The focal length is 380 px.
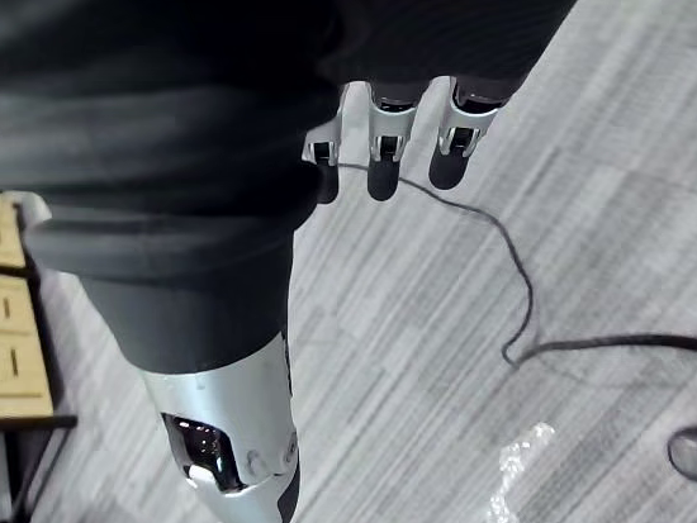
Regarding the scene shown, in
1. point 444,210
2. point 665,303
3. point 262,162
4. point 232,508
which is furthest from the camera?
point 444,210

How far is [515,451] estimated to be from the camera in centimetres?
61.5

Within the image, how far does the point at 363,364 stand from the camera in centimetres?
80.1

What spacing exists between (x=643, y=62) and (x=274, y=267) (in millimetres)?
857

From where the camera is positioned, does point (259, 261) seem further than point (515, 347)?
No

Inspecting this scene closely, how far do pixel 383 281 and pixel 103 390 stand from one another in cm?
127.1

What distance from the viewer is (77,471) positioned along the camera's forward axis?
1.352 meters

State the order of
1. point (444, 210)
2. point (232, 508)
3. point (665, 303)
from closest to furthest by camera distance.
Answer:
point (232, 508) → point (665, 303) → point (444, 210)

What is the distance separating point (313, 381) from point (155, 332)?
0.837 meters

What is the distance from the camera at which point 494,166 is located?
77.2cm

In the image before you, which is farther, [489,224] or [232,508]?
[489,224]

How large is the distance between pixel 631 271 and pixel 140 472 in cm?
137.9

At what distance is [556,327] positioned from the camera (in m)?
0.639

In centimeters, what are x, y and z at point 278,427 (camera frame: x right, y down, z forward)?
(-1.7, 4.0, 8.9)

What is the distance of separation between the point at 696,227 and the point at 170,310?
0.747 metres

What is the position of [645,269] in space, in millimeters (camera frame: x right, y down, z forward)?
(447, 12, 599)

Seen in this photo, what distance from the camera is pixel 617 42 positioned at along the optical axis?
0.709 meters

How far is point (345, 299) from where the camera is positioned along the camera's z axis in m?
0.874

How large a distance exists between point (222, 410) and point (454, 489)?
27.39 inches

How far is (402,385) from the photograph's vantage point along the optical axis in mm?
740

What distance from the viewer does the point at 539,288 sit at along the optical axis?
66.9 cm

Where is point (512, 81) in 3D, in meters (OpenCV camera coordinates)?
(0.038, -0.041, 0.093)

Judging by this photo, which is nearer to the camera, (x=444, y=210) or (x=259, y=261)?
(x=259, y=261)
